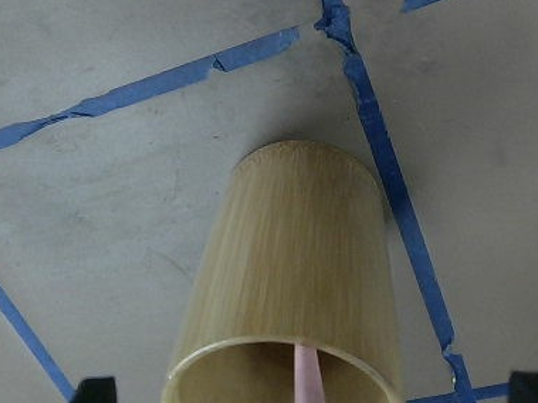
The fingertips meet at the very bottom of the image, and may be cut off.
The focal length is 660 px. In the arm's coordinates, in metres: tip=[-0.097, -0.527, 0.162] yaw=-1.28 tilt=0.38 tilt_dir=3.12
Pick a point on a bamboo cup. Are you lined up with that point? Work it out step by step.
Bamboo cup: pixel (295, 266)
Where the gripper would land: (328, 123)
Offset right in the picture ≈ -0.008 m
Offset up in the picture ≈ -0.016 m
Picture right, in the arm's axes = (cos(yaw), sin(yaw)) = (cos(-1.28), sin(-1.28)) = (0.287, -0.958)
Picture up, in the arm's axes = (-sin(yaw), cos(yaw)) = (0.958, 0.287)
Move = offset right * picture right + offset up * picture up = -0.008 * (0.287, -0.958) + (-0.016) * (0.958, 0.287) = (-0.018, 0.003) m
Target = tip + move = (-0.097, -0.527) + (-0.018, 0.003) = (-0.115, -0.524) m
Length of the move = sqrt((-0.018)^2 + 0.003^2) = 0.018 m
Lined up (within 0.02 m)? 0.018 < 0.02, so yes
